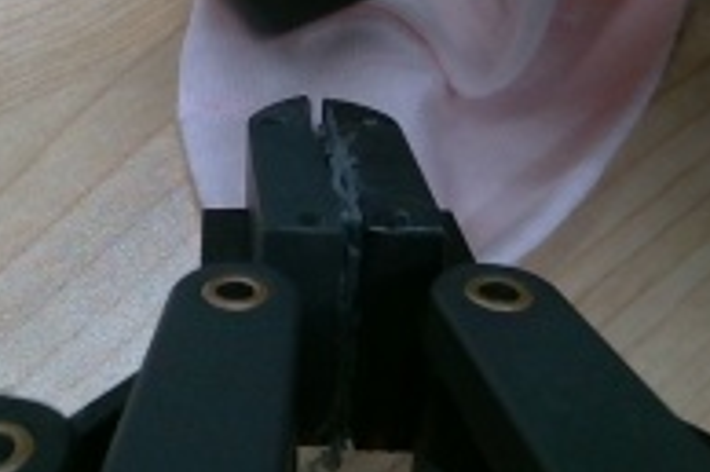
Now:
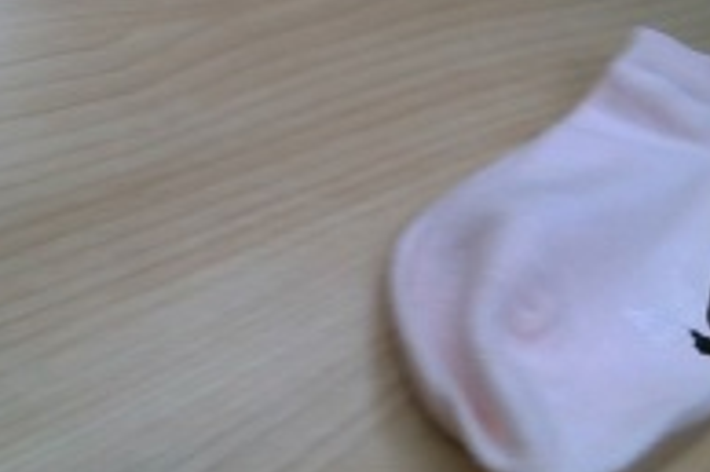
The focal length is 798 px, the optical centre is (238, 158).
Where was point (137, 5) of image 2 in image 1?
out of view
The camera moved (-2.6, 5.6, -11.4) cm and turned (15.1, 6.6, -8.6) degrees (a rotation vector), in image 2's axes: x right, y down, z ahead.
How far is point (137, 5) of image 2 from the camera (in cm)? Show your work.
Same point in image 1: out of view, so can't triangulate
Depth ≈ 23.1 cm
